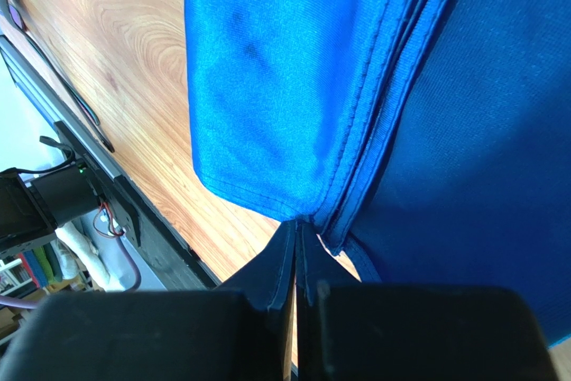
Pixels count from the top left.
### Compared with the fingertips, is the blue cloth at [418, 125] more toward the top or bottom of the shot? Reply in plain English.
The blue cloth at [418, 125] is closer to the top edge than the fingertips.

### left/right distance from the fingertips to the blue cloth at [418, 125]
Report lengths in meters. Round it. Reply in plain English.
Roughly 0.04 metres right.

